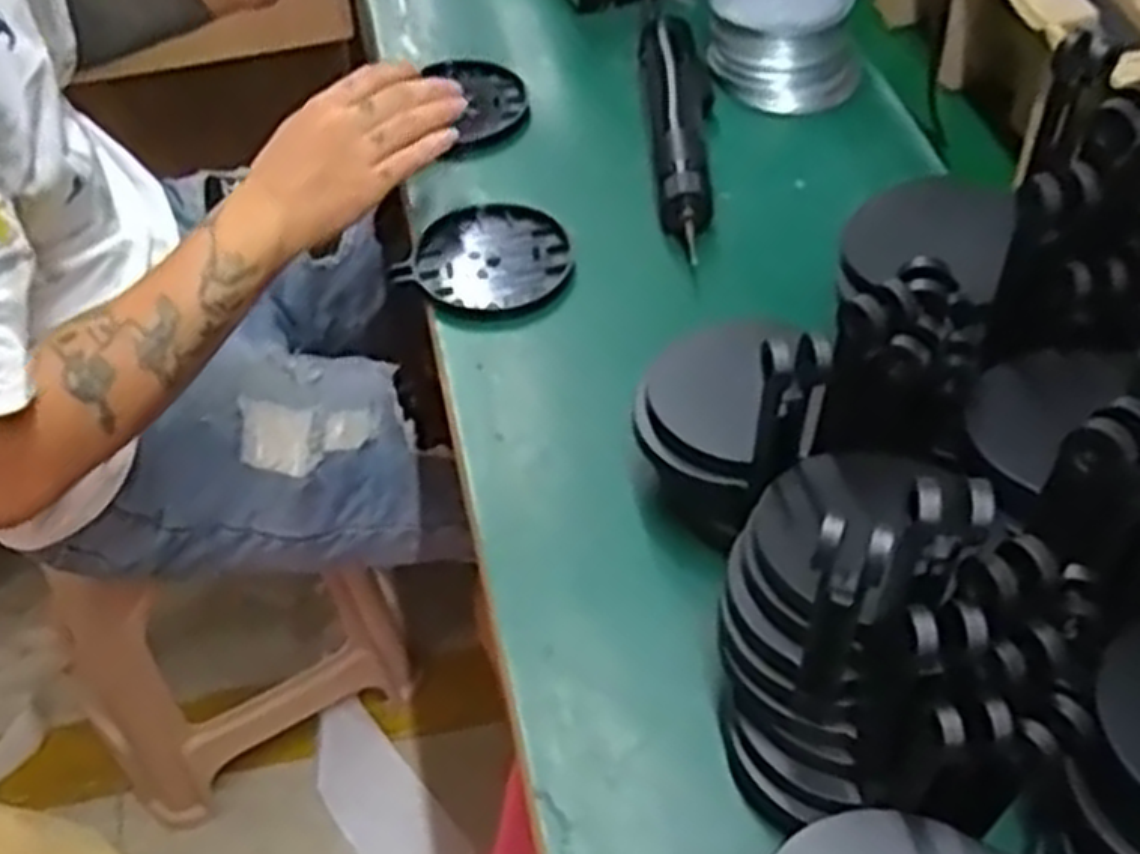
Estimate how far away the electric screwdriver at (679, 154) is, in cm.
74.4
